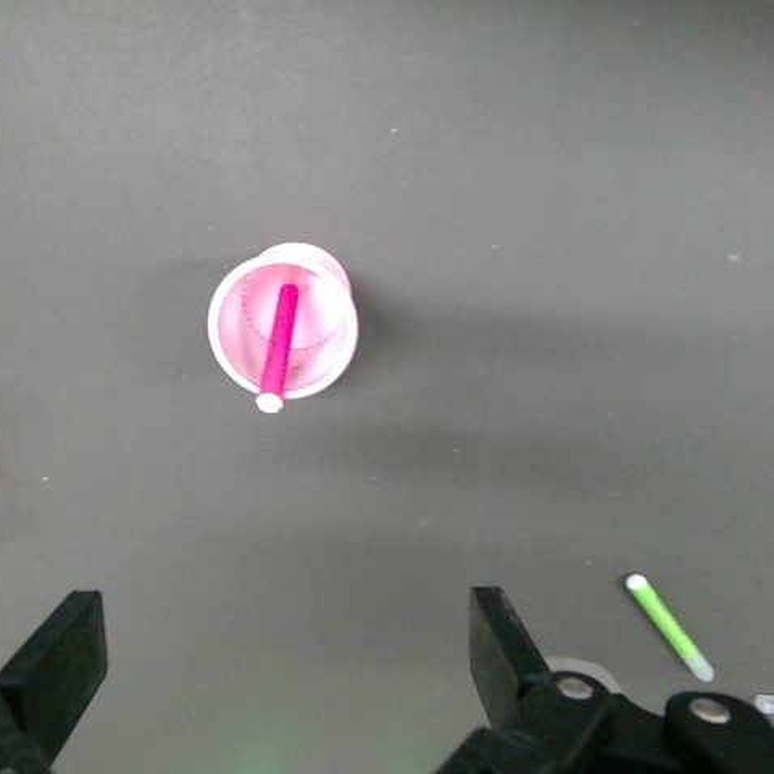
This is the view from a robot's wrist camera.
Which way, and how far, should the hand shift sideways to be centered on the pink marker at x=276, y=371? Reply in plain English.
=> Close to 2.0 cm to the left.
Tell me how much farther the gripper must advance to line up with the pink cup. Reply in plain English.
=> 29.6 cm forward.
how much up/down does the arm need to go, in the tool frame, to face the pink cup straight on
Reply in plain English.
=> Should be 7.7 cm up.
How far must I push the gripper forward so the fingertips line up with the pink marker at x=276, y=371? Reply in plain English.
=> The pink marker at x=276, y=371: 19.6 cm.
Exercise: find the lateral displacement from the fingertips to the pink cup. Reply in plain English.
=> About 4.7 cm to the left.
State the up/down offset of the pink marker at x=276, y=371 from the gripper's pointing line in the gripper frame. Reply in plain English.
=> Just 5.8 cm up.
